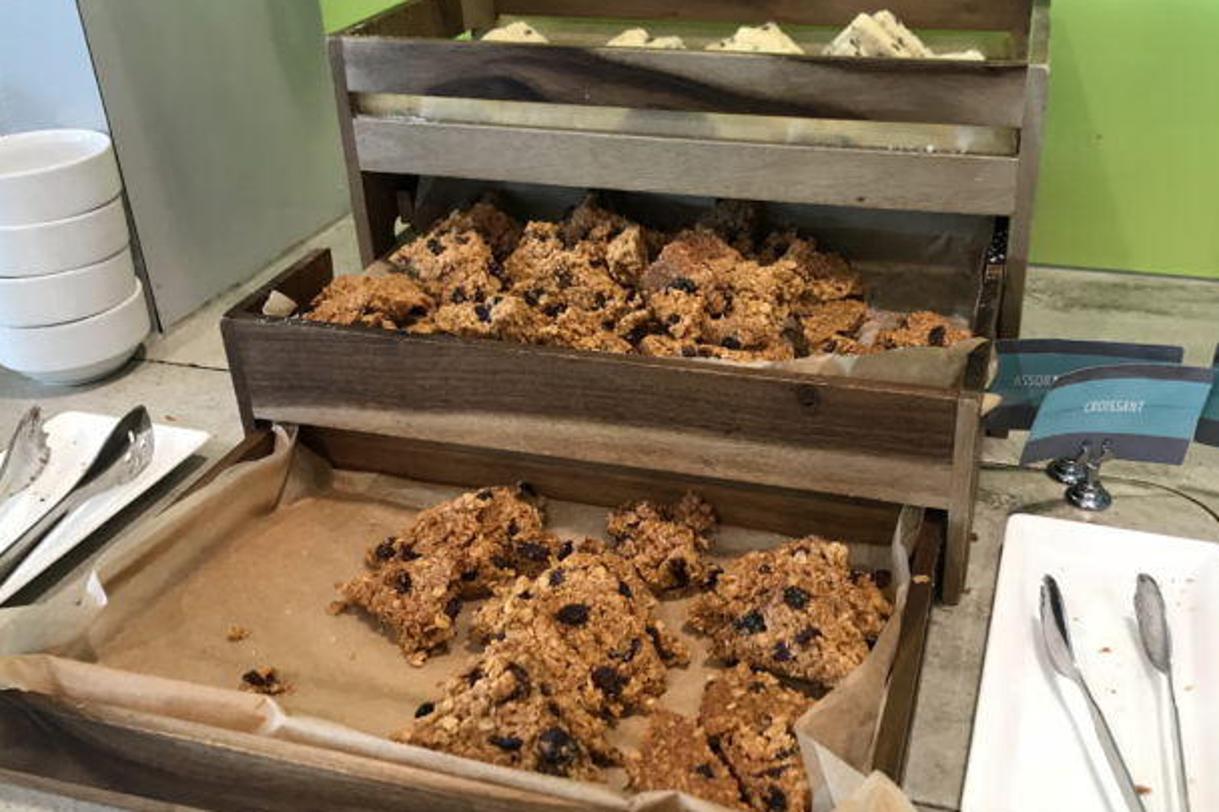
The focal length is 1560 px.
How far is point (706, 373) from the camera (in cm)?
83.9
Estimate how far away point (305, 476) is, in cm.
93.8
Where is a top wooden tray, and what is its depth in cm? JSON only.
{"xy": [696, 85], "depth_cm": 97.2}
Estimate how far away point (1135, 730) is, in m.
0.777
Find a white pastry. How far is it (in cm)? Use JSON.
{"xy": [877, 39], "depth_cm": 103.9}
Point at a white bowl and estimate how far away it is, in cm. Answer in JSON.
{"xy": [75, 345], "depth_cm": 106.9}
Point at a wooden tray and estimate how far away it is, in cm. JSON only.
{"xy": [620, 408], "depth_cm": 86.3}
